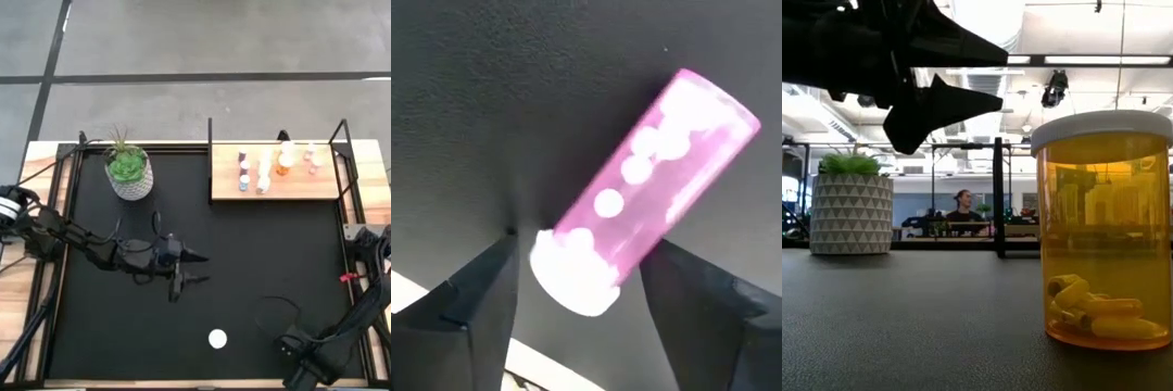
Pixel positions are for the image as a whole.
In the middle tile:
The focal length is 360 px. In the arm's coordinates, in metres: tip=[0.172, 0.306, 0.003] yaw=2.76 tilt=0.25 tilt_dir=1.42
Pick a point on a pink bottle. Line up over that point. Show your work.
Pink bottle: at (644, 190)
Spot straight below the gripper: (589, 254)
Error right in the image ≈ 0.008 m
Error up in the image ≈ 0.033 m
Image right, in the arm's axes = (cos(yaw), sin(yaw)) = (cos(2.76), sin(2.76)) = (-0.928, 0.372)
Image up, in the arm's axes = (-sin(yaw), cos(yaw)) = (-0.372, -0.928)
Move = error right × image right + error up × image up = 0.008 × (-0.928, 0.372) + 0.033 × (-0.372, -0.928) = (-0.020, -0.028) m
New position = tip + move = (0.172, 0.306) + (-0.020, -0.028) = (0.152, 0.278) m
Length of the move = √((-0.020)² + (-0.028)²) = 0.034 m
Lined up before moving (within 0.02 m)? 0.034 ≥ 0.02, so no
